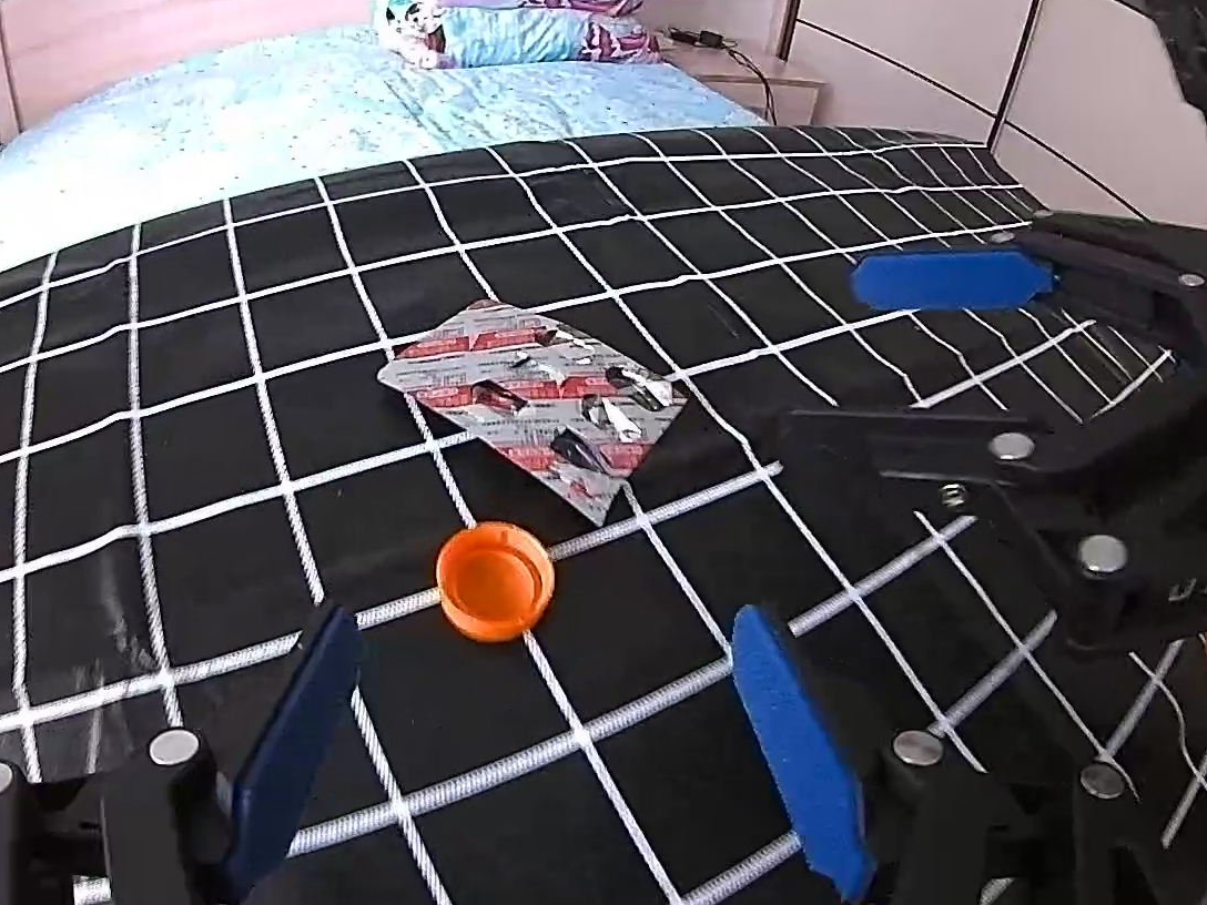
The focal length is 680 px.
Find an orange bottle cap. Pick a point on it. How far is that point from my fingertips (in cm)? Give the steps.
Where the fingertips would meet: pixel (547, 617), depth ≈ 13.1 cm
Orange bottle cap: pixel (495, 581), depth ≈ 17.1 cm
Ahead = object depth - fingertip depth = 17.1 - 13.1 = 4.0 cm
Right of the fingertips ≈ -1.3 cm
Down from the fingertips ≈ 0.1 cm
Distance = √(ahead² + right² + down²) = √(4.0² + (-1.3)² + 0.1²) = 4.2 cm
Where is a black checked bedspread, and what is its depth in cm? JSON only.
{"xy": [88, 481], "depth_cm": 18.2}
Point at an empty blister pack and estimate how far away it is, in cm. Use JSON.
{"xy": [548, 404], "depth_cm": 20.8}
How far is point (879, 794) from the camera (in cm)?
6.8
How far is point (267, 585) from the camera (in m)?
0.170
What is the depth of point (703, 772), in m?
0.148
